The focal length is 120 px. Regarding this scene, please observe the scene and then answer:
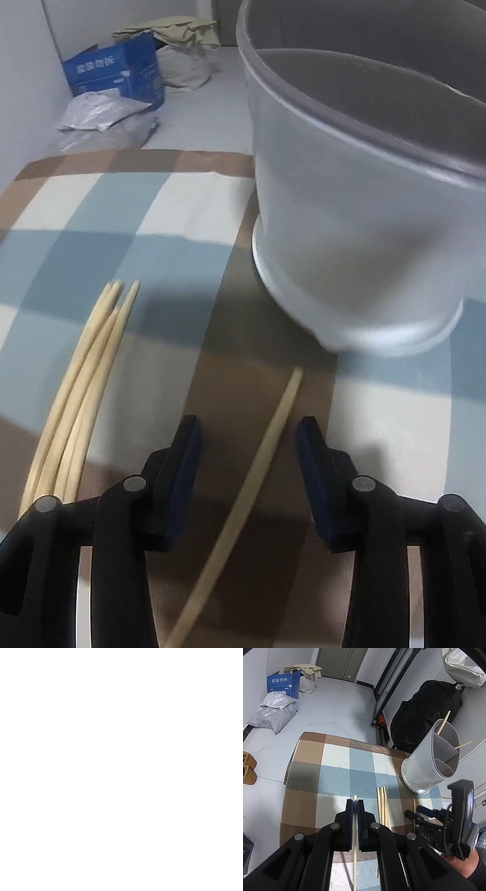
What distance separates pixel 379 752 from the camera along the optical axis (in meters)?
0.32

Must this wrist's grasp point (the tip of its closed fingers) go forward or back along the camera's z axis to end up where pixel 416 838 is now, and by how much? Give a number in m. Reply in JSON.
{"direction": "back", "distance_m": 0.066}

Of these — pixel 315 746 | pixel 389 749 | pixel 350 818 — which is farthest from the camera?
pixel 389 749

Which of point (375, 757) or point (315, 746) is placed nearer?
point (315, 746)

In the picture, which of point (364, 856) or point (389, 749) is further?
point (389, 749)

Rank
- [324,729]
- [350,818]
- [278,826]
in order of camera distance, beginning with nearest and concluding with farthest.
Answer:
[350,818]
[278,826]
[324,729]

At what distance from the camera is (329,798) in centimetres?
19.9

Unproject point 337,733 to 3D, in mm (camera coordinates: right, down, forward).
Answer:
(-211, -292, 887)

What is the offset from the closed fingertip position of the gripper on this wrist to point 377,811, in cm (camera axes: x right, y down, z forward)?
(3.9, 4.2, 9.6)

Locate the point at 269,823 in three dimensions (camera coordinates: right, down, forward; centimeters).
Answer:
(-48.4, 27.3, 39.0)

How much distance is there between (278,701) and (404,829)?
1.15 metres

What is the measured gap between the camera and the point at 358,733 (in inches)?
38.26

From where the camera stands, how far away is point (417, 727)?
0.46m

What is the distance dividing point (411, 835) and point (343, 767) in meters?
0.20

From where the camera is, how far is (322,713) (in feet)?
3.15

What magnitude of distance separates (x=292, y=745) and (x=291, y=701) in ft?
1.49

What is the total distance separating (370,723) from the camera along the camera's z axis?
1133 mm

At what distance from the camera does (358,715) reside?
3.737ft

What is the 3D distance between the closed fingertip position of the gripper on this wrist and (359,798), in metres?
0.10

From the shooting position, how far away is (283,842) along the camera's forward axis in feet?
0.40

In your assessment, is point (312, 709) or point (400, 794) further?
point (312, 709)

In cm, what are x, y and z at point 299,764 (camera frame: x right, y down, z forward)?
(-13.2, -1.2, 20.7)

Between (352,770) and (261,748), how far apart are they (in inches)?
30.35

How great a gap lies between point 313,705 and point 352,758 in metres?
1.09

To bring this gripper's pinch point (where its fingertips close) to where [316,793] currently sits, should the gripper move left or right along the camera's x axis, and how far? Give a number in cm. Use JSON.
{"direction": "left", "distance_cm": 7.4}

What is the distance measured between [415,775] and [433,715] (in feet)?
1.04

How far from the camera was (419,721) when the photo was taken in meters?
0.44
